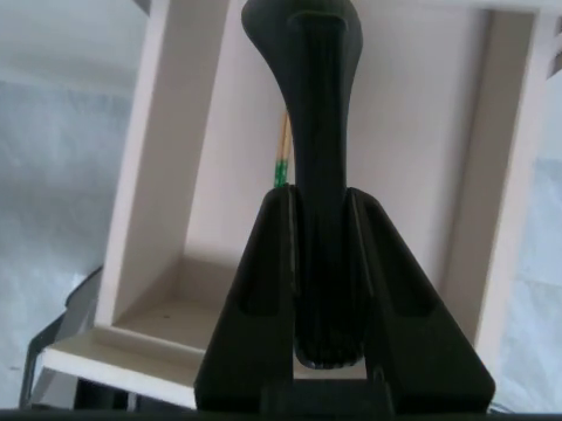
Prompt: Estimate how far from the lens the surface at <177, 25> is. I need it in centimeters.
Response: 39.2 centimeters

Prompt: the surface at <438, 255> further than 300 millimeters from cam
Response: yes

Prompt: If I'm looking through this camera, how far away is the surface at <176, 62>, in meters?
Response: 0.404 meters

